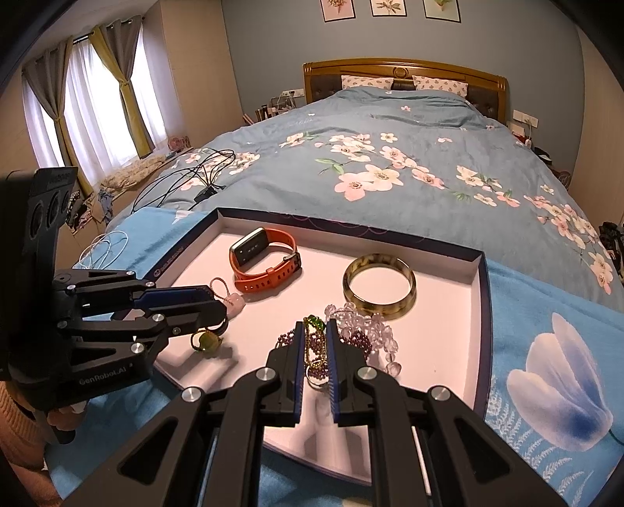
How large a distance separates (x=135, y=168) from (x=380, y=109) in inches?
80.60

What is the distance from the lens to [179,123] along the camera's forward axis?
1.84 m

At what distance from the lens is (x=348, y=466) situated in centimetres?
10.5

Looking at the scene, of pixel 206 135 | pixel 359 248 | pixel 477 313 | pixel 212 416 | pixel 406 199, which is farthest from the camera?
pixel 206 135

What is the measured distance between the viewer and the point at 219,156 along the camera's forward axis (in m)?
0.90

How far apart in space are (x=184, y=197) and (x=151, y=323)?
676 mm

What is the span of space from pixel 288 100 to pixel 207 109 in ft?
2.91

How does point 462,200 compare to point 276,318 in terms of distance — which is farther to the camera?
point 462,200

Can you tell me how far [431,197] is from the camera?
41.2 centimetres

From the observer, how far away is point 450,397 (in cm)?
6.1

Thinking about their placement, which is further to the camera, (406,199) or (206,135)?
(206,135)

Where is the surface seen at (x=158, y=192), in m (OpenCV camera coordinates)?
(-0.578, -0.289, 0.723)

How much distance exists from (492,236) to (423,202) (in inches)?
5.69

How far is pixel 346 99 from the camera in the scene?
1.42 meters

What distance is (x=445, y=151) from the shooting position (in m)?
0.67

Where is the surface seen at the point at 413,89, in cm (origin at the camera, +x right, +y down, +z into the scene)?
(78.2, -141.2, 134.6)

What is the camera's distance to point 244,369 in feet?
0.53

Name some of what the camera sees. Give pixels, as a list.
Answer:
- orange watch (265,261)
- clear bead bracelet (371,324)
- pink cord charm (234,298)
- green-stone cord bracelet (207,343)
- light blue flowered cloth (554,390)
- gold-green chain (314,339)
